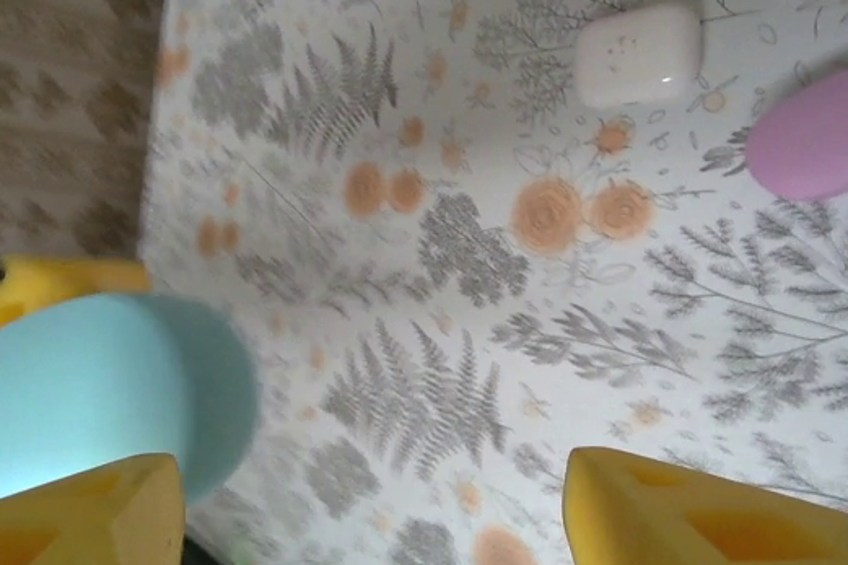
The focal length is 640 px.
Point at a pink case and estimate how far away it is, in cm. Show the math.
Position in the image: (821, 132)
Edges: (813, 83), (813, 199)
Apparent size = 199 - 83 = 116 px
True size ~ 4.4 cm
Depth = focal length * true size / apparent size = 640 * 4.4 / 116 = 24.3 cm
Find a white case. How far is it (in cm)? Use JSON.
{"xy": [638, 52], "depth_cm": 29.3}
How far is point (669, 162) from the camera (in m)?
0.300
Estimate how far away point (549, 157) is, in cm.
34.7
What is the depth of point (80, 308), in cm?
10.9
